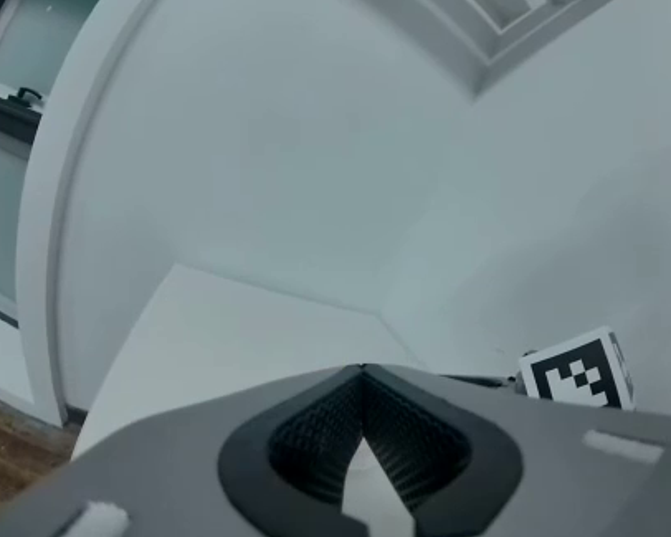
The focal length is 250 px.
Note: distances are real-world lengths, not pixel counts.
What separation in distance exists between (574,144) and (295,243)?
73.2 cm

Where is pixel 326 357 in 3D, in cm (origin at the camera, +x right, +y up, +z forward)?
(-2.0, -18.0, 49.4)

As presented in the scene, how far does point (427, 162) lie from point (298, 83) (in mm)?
438

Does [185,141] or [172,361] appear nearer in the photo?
[172,361]

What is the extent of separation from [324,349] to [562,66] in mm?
980

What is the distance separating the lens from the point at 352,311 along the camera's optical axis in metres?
0.767

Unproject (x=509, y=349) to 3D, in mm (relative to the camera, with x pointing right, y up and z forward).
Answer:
(355, -176, 433)

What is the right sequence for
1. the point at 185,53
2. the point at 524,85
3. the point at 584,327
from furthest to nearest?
the point at 524,85 > the point at 185,53 > the point at 584,327

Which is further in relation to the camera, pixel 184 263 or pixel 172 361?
pixel 184 263

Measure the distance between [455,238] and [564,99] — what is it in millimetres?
488

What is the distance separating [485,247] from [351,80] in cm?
55.0

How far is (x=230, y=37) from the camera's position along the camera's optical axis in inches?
16.49

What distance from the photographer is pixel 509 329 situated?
44.4cm

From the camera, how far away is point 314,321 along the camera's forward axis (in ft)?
1.997

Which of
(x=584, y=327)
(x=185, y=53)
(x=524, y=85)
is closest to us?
(x=584, y=327)

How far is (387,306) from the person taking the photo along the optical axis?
2.645 feet

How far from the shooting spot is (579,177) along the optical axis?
36.0cm

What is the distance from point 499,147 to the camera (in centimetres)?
56.1

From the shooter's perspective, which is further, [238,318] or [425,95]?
[425,95]

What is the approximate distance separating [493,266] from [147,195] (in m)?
0.814

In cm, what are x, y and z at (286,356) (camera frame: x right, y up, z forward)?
(-9.0, -15.9, 44.6)

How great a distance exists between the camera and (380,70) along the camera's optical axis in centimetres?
54.9

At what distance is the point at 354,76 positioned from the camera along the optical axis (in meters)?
0.538
